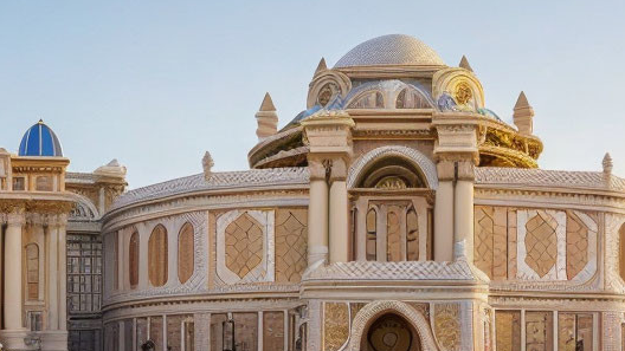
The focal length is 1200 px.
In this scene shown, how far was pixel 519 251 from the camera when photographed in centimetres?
5904

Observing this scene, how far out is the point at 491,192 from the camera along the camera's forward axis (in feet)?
194

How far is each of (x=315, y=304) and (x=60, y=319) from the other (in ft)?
56.4

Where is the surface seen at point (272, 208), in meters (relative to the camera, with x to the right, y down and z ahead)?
(-1.96, 1.66, 60.42)

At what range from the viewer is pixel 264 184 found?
60.4m

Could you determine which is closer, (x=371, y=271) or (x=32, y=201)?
(x=371, y=271)

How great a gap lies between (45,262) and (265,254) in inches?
434

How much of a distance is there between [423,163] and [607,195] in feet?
33.2

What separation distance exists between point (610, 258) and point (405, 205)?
1084 centimetres

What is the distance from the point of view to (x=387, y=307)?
49.6 metres

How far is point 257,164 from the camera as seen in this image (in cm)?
6856

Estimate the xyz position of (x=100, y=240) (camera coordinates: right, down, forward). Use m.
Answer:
(-12.11, 3.73, 69.95)

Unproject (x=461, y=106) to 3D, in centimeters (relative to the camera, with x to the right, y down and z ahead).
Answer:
(721, -334, 5809)

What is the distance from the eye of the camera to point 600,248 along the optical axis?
59841 millimetres

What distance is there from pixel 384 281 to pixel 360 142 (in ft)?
36.9

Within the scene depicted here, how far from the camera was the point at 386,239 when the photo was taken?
59.3m

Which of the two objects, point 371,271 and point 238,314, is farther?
point 238,314

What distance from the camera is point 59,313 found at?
61331 mm

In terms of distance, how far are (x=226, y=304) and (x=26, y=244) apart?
10446mm

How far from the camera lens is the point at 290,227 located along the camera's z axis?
60.0 m
